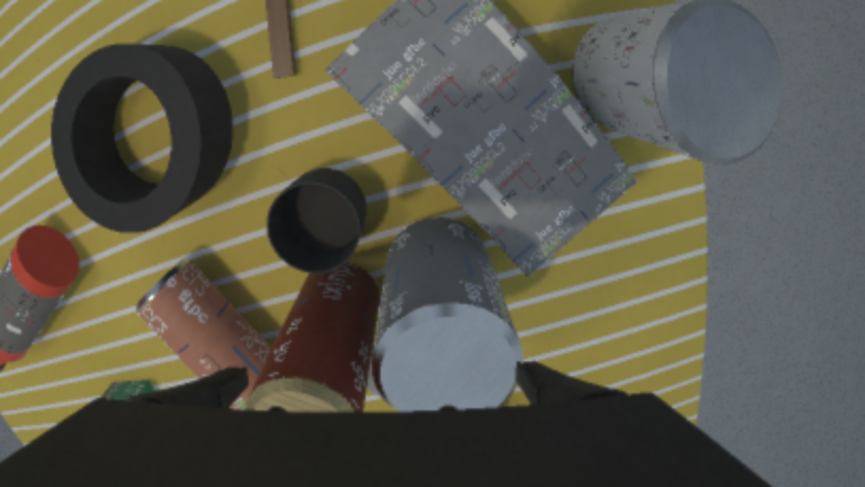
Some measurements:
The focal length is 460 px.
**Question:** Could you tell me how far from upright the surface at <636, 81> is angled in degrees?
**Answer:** 0 deg

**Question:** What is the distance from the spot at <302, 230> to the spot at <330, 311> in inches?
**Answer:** 2.8 inches

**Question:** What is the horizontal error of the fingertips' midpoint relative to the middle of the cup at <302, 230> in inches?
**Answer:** 1.8 inches

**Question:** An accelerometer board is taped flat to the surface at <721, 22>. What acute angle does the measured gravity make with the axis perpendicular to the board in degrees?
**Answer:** 0 deg

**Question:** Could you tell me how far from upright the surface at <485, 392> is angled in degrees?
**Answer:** 90 deg

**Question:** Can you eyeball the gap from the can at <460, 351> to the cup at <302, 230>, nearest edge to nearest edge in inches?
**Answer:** 0.8 inches

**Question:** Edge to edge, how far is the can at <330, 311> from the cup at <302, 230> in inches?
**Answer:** 0.3 inches

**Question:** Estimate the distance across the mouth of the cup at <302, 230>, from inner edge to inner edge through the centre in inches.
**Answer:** 2.0 inches

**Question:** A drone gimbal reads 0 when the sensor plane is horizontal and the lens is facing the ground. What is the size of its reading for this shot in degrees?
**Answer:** 21 deg

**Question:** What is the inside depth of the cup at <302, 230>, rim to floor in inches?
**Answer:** 1.3 inches

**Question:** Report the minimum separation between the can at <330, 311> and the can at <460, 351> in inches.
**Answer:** 0.4 inches

